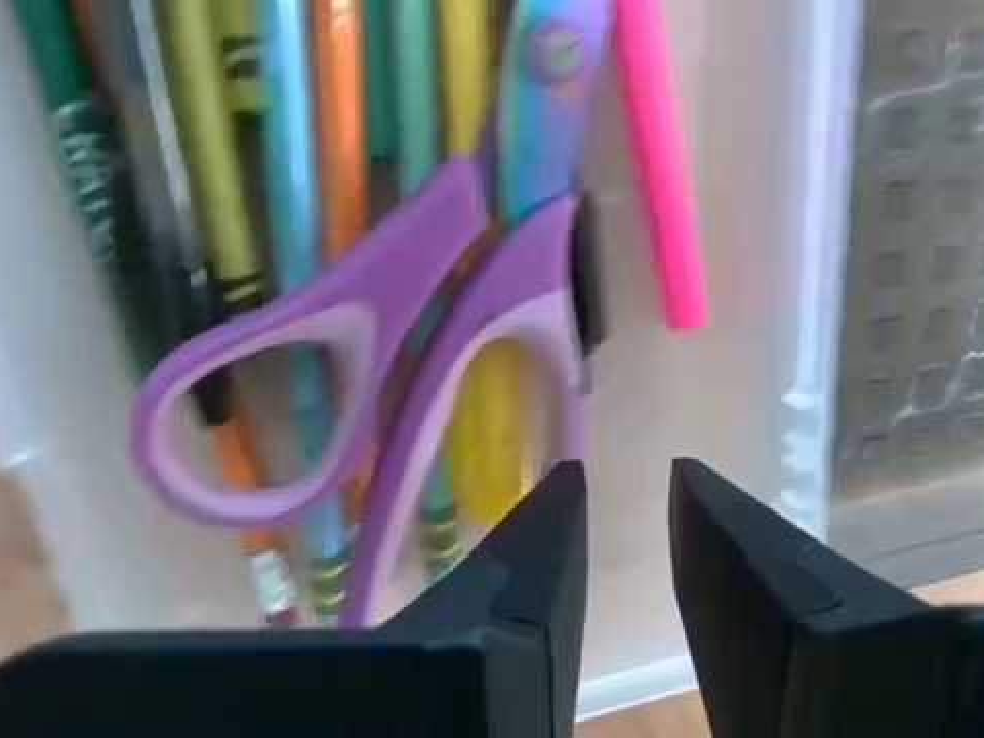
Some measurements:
Using the pencils at (203, 142) as the origin, is the scissors at (378, 351) up or down along the image's vertical axis?
down

For the scissors at (378, 351) to end up at the pencils at (203, 142), does it shift right or left?
left

